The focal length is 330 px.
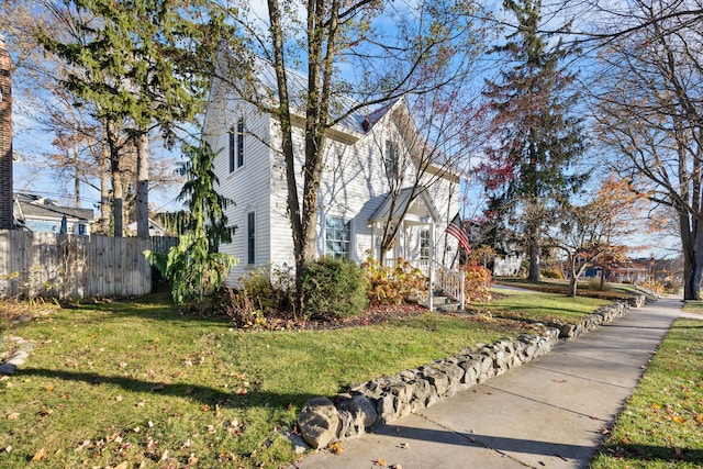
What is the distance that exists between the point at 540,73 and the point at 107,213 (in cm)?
2530

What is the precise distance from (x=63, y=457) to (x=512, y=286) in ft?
65.1

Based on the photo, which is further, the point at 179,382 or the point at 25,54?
the point at 25,54

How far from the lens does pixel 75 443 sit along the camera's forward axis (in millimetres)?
2789

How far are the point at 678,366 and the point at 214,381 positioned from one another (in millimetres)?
7008

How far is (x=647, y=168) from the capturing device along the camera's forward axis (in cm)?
1275

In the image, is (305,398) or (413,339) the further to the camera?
(413,339)

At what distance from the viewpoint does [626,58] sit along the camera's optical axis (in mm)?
5113

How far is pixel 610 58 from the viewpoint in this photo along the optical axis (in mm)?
5340

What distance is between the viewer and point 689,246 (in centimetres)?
1606

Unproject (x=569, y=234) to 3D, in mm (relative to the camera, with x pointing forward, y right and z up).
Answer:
(12891, 8516, 0)

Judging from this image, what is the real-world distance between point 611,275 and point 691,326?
23.4 metres

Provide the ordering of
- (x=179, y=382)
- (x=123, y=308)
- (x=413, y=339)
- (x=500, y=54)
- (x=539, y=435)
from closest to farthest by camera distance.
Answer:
(x=539, y=435) → (x=179, y=382) → (x=413, y=339) → (x=123, y=308) → (x=500, y=54)

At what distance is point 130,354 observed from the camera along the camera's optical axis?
4824mm

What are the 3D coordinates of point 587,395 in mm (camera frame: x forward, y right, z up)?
(4191, 2992, -2051)

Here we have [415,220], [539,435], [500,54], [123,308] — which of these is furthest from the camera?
[500,54]

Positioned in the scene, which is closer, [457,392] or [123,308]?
[457,392]

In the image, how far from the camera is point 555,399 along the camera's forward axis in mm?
4090

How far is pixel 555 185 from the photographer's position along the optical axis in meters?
21.0

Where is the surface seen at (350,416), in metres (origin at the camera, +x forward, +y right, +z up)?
(3.23, -0.01, -1.78)

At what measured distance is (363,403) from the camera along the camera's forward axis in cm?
339

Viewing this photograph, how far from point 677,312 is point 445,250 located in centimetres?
794

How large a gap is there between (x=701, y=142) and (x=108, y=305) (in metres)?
14.2
